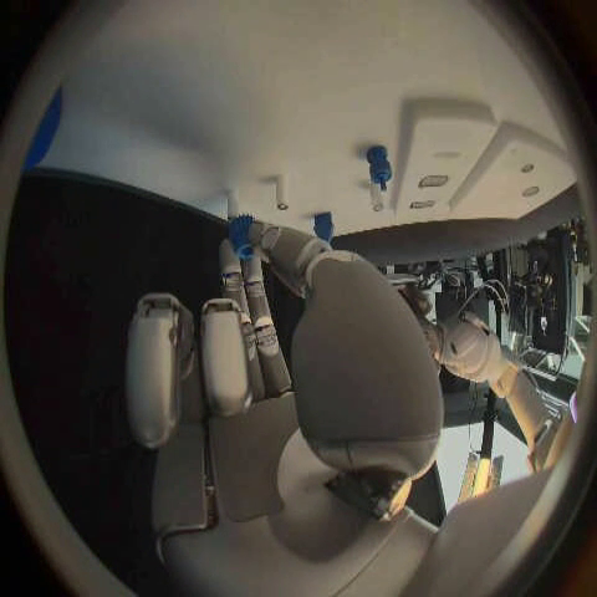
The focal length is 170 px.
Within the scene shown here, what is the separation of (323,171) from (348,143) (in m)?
0.028

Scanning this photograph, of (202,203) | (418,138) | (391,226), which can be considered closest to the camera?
(418,138)

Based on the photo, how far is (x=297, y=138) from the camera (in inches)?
3.07

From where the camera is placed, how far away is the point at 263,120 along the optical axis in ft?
0.211

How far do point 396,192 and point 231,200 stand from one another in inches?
5.48

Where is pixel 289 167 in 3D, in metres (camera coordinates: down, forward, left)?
(-0.072, 0.101, 0.003)

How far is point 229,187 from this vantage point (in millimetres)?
113

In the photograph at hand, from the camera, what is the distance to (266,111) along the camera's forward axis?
60 mm

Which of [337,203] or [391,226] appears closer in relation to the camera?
[337,203]

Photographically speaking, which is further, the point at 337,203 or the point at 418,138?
the point at 337,203

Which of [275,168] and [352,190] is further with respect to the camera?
[352,190]

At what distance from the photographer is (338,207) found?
0.159m

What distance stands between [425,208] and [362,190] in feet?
0.258

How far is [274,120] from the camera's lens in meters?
0.065

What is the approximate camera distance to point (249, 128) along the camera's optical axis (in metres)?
0.068

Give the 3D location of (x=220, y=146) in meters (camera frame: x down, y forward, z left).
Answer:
(-0.069, 0.075, 0.042)

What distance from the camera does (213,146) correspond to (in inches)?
2.90

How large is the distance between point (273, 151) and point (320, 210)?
0.293ft

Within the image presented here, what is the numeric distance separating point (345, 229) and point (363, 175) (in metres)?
0.109

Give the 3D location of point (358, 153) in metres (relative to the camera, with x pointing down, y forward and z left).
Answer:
(-0.075, 0.088, -0.042)

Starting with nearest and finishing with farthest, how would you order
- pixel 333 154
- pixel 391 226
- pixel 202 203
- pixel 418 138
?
1. pixel 418 138
2. pixel 333 154
3. pixel 202 203
4. pixel 391 226

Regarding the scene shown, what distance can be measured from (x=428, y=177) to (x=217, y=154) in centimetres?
14.7

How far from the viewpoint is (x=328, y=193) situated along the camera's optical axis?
0.135 metres
